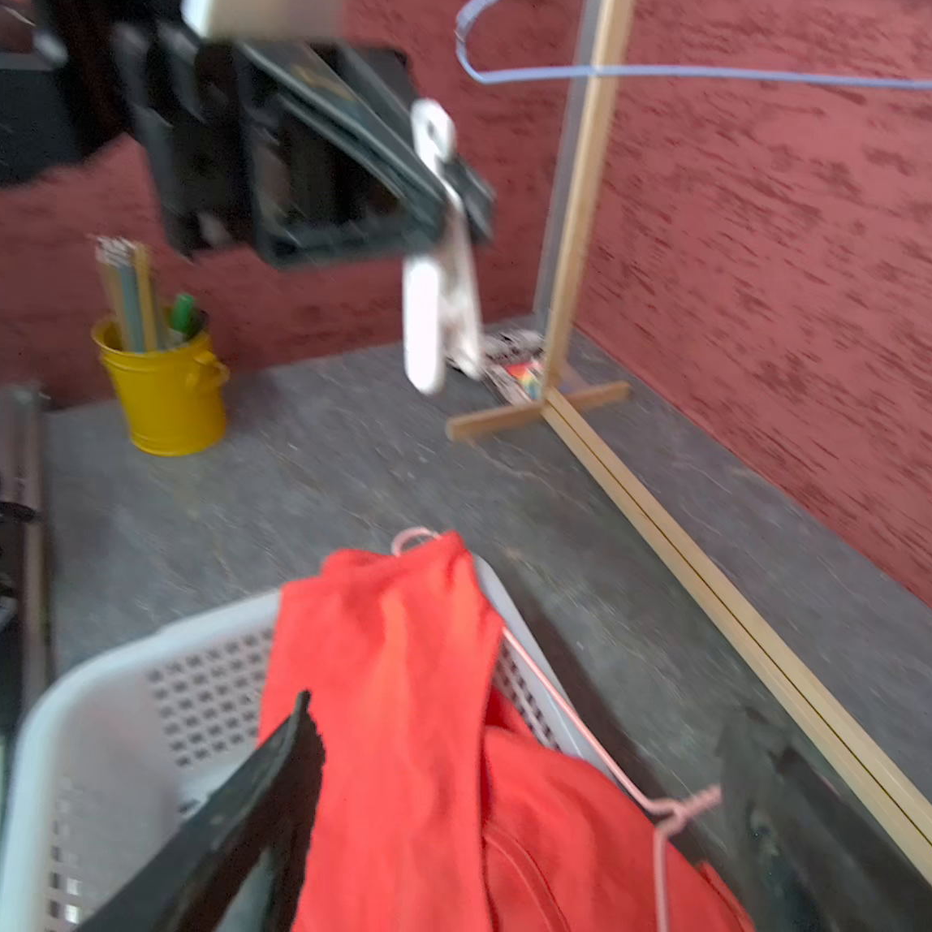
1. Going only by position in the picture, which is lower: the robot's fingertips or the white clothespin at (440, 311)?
The robot's fingertips
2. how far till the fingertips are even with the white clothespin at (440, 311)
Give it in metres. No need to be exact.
About 0.11 metres
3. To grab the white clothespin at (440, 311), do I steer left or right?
Left
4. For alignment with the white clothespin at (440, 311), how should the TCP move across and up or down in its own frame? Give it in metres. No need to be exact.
Left: 0.03 metres and up: 0.04 metres
